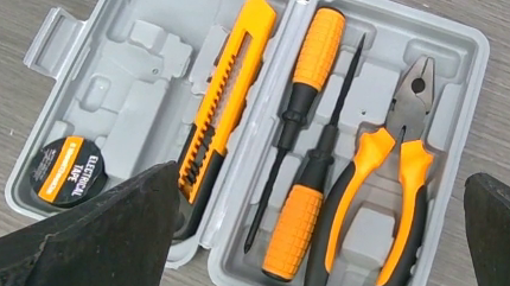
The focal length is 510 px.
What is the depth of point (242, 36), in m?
0.33
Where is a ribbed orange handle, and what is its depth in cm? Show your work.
Position in the image: (320, 44)
Opposite edges: (308, 84), (332, 10)
Size in the image = √((332 - 308)² + (84 - 10)²) = 78 px
True size ≈ 5.2 cm
Distance from the camera = focal length × true size / size in the image = 510 × 5.2 / 78 = 34.0 cm
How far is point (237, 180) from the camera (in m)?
0.30
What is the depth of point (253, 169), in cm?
30.4
